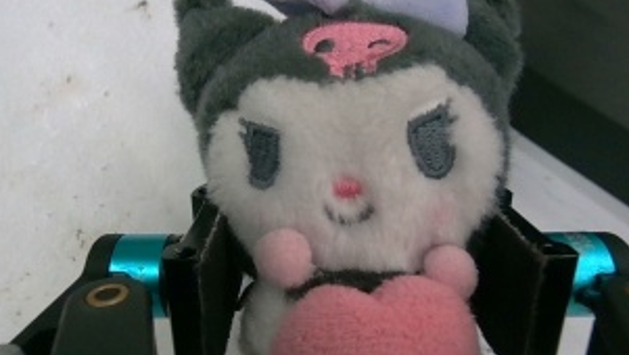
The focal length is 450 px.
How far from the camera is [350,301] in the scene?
0.230 ft

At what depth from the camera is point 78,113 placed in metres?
0.18

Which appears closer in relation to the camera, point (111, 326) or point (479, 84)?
point (111, 326)

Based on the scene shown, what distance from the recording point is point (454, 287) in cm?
7.9

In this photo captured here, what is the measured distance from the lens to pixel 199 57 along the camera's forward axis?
104mm

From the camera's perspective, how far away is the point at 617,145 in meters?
0.14

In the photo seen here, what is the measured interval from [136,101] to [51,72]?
0.05 meters

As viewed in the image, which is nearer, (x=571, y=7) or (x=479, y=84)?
(x=479, y=84)

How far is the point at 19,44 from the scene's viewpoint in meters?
0.20

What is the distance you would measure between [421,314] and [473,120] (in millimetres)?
36

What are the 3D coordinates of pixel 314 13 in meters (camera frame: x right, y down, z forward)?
(0.000, -0.034, 0.095)

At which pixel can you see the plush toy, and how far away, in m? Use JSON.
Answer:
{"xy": [347, 172], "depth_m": 0.079}

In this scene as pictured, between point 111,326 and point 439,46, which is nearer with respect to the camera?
point 111,326

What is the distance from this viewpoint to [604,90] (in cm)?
17.8

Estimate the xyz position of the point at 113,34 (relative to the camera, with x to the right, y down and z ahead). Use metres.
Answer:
(-0.091, -0.065, 0.205)

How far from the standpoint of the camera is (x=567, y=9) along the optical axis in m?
0.20

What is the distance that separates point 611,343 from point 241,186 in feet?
0.21

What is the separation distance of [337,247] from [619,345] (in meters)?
0.04
